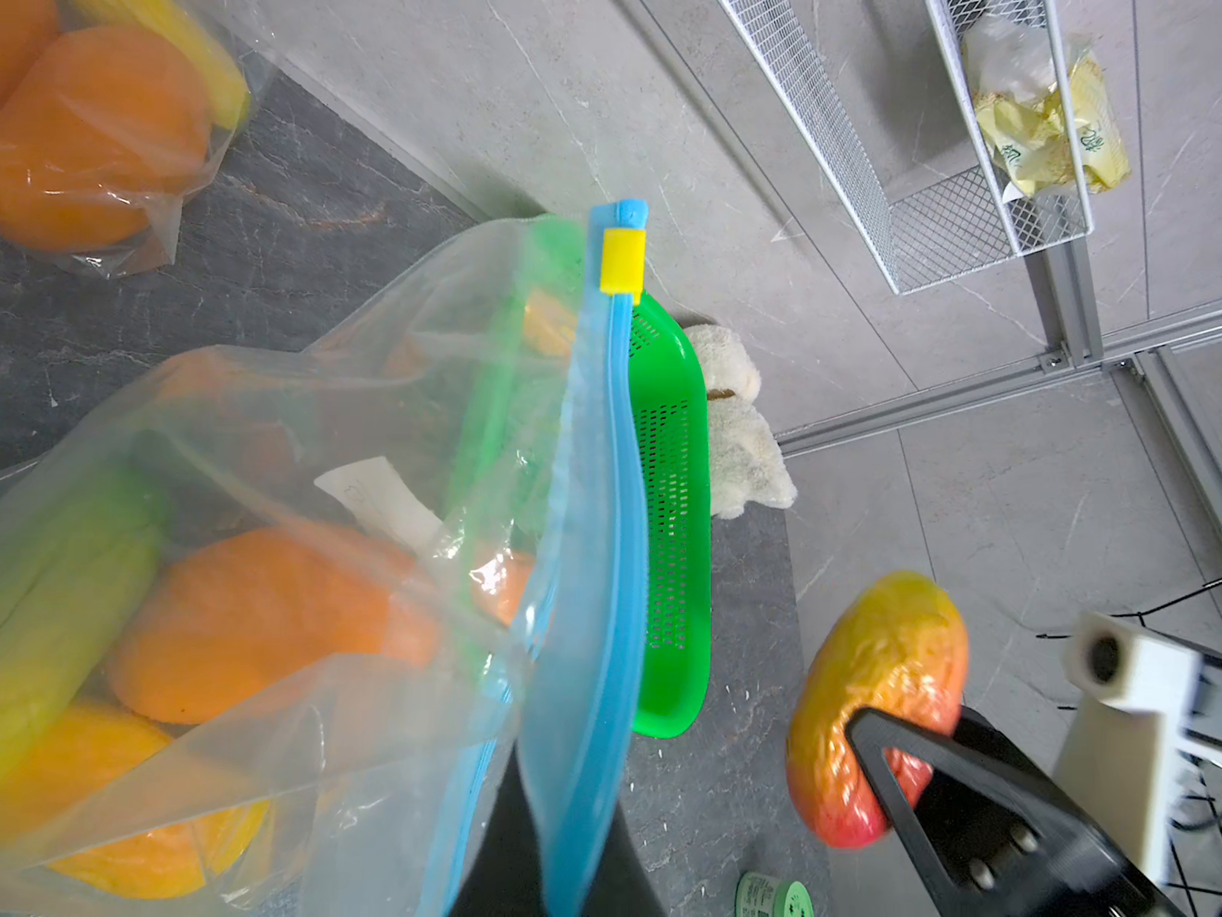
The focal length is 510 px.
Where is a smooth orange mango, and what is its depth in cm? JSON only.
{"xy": [92, 147], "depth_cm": 22.5}
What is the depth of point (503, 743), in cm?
19.7
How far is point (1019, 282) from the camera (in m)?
0.610
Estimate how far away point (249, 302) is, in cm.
34.2
